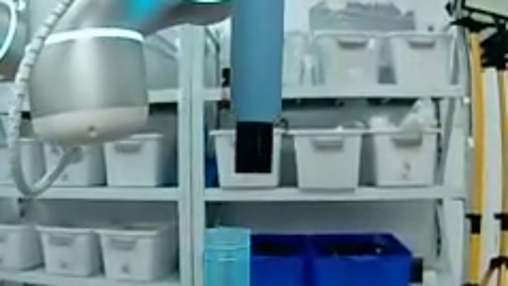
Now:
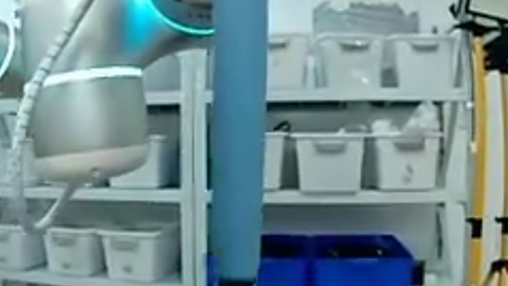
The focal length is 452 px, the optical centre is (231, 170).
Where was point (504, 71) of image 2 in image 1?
[501, 67]
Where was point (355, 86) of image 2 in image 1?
[352, 83]
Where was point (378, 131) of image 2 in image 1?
[376, 127]
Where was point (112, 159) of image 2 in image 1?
[113, 118]
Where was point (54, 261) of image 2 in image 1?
[51, 261]
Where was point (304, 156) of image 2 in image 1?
[301, 154]
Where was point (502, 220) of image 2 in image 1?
[501, 217]
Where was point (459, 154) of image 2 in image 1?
[457, 150]
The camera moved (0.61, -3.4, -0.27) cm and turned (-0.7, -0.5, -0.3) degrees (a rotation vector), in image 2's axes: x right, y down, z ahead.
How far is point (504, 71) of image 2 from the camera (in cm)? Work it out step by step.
Same point in image 1: (501, 67)
Lens distortion: too large to triangulate
Estimated depth ≈ 175.4 cm
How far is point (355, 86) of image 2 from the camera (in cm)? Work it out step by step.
Same point in image 1: (352, 83)
Lens distortion: small
With the camera's turn undone = (352, 83) rotated by (0.7, 0.5, 0.3) degrees = (357, 78)
Parallax in y = 78 − 86 = -8 px, too small to triangulate
Estimated depth ≈ 180.6 cm
